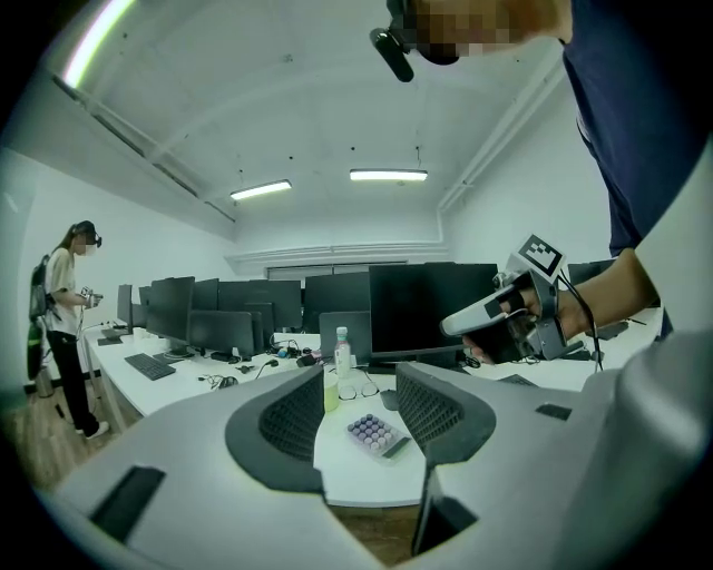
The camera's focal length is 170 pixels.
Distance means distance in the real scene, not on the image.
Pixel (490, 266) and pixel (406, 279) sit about 37 centimeters from each other.
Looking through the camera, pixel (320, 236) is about 362 centimeters away.
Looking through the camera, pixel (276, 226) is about 372 centimeters away.
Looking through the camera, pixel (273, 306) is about 99 centimeters away.
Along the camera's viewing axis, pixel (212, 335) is 78 centimeters out.
